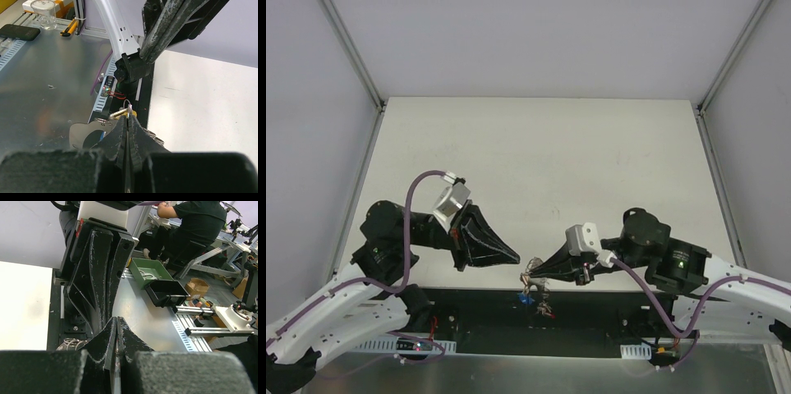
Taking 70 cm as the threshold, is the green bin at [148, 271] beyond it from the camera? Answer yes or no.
yes
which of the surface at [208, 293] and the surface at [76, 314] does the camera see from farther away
surface at [208, 293]
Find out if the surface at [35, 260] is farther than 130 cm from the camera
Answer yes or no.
no
